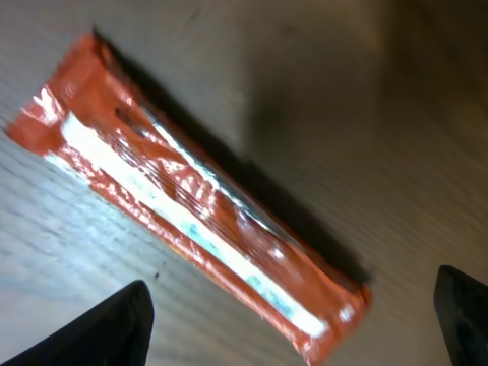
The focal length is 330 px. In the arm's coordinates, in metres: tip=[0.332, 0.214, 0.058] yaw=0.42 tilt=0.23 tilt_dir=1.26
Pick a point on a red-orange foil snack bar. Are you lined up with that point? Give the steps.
Red-orange foil snack bar: at (90, 125)
Where the gripper would land: (265, 233)
Gap right in the picture ≈ -0.064 m
Gap up in the picture ≈ 0.047 m
Picture right, in the arm's axes = (cos(yaw), sin(yaw)) = (cos(0.42), sin(0.42)) = (0.913, 0.408)
Picture up, in the arm's axes = (-sin(yaw), cos(yaw)) = (-0.408, 0.913)
Move = gap right × picture right + gap up × picture up = -0.064 × (0.913, 0.408) + 0.047 × (-0.408, 0.913) = (-0.078, 0.017) m
Target = tip + move = (0.332, 0.214) + (-0.078, 0.017) = (0.254, 0.231) m
Length of the move = √((-0.078)² + 0.017²) = 0.080 m
Lined up (within 0.02 m)? 0.080 ≥ 0.02, so no
